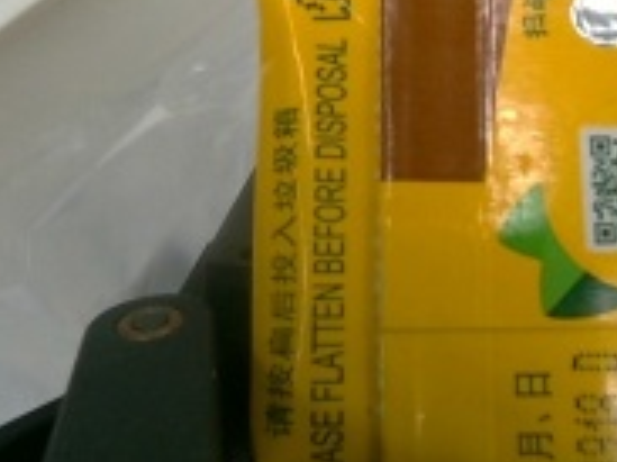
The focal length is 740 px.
Q: Point to a yellow drink carton.
A: (500, 261)
Q: In the actual world, point (200, 119) is how far from point (372, 443), in inches? Number only.
A: 5.9
